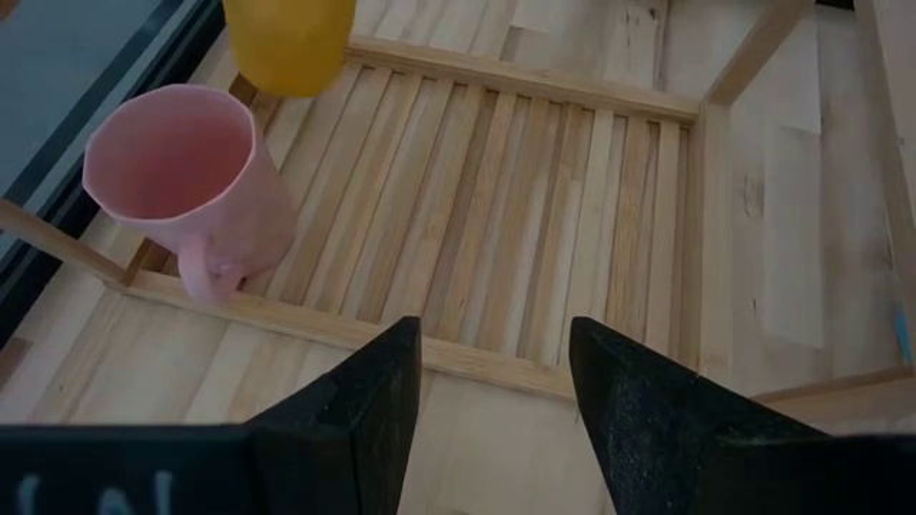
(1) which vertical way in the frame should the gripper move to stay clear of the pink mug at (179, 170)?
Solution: Down
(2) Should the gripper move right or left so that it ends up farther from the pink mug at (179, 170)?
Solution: Right
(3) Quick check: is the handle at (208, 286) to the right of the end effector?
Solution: Nope
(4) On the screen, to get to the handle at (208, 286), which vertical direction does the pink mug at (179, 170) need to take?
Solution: Down
